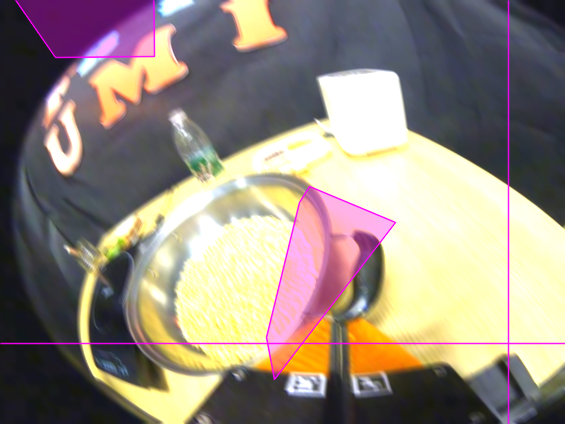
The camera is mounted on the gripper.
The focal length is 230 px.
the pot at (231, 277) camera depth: 25.0 cm.
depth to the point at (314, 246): 22.4 cm.
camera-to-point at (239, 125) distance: 66.4 cm.
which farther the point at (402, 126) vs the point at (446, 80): The point at (446, 80).
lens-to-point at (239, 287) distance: 23.4 cm.
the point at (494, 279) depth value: 12.3 cm.
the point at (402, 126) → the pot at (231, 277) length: 36.1 cm.
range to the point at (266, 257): 25.0 cm.
